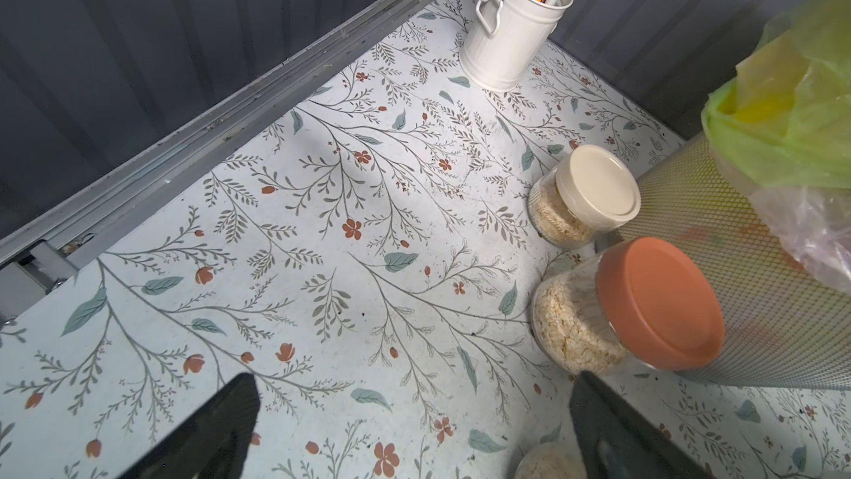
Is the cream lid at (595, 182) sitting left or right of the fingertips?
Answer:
Right
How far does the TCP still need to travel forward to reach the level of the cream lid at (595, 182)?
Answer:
21.4cm
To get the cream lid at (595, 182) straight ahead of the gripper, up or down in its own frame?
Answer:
Down
